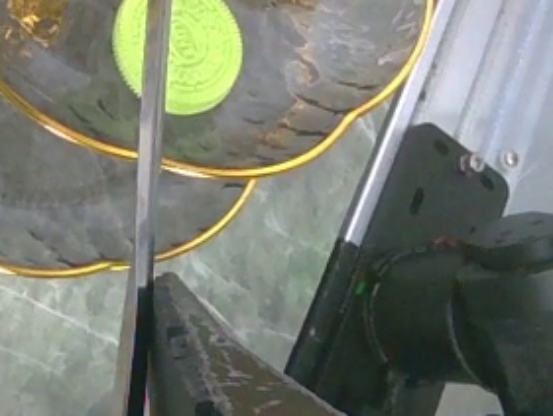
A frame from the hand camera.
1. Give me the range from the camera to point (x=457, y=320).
386 mm.
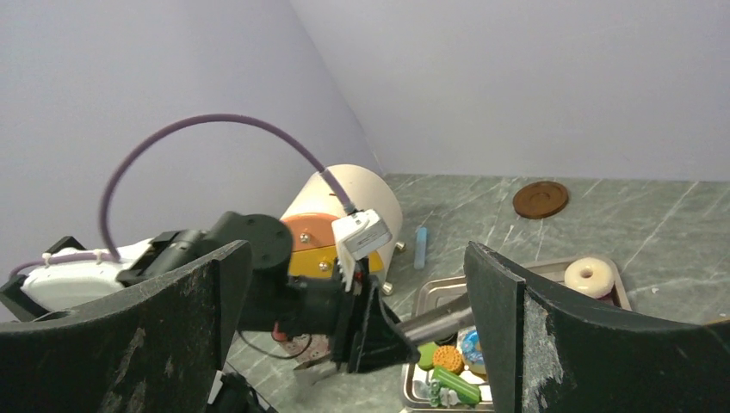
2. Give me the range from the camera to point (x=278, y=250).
300 mm.
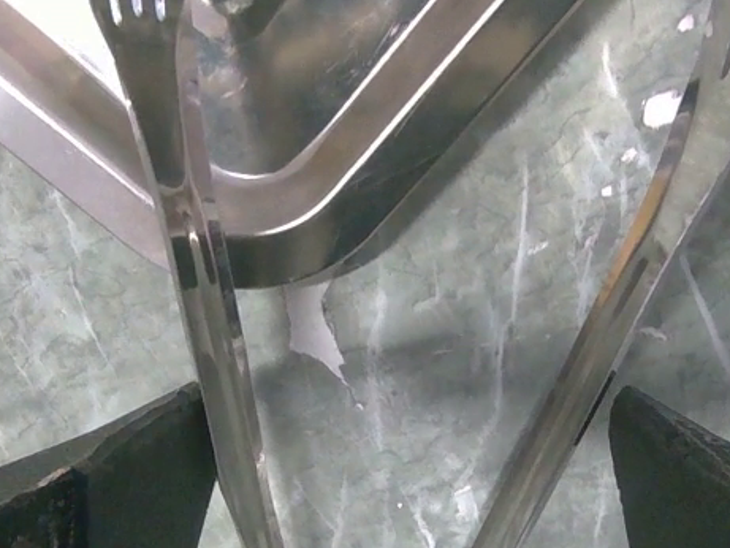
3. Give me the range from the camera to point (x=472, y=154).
137 mm.
